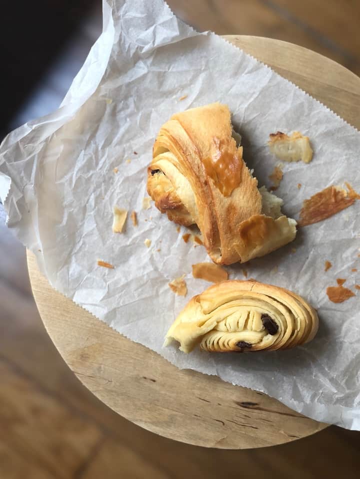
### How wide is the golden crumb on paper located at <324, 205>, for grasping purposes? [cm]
1.5cm

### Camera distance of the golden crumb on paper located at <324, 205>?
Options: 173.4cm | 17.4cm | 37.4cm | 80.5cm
37.4cm

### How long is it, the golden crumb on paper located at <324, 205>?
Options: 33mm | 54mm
33mm

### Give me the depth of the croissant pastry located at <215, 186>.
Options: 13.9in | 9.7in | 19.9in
13.9in

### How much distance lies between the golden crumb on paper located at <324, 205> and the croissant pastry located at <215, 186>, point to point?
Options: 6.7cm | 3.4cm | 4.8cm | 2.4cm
6.7cm

